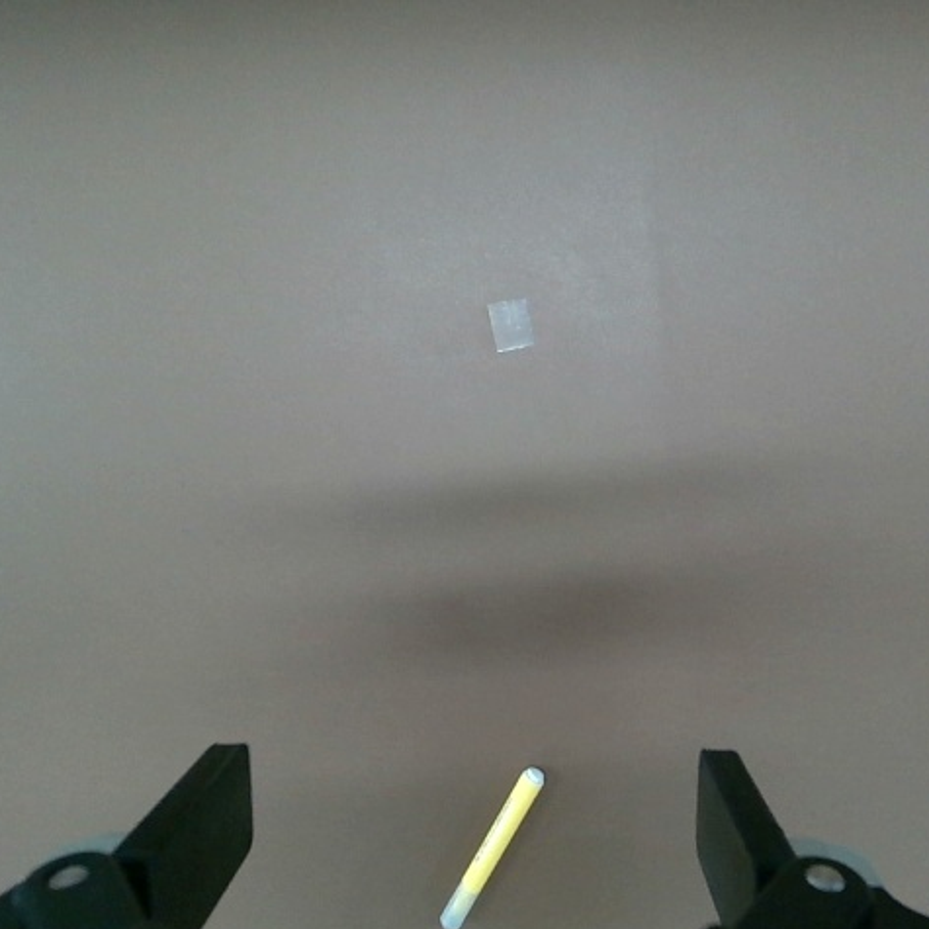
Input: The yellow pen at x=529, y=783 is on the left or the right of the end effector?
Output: Right!
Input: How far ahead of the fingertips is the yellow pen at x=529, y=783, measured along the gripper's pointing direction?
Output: Around 33.1 cm to go.
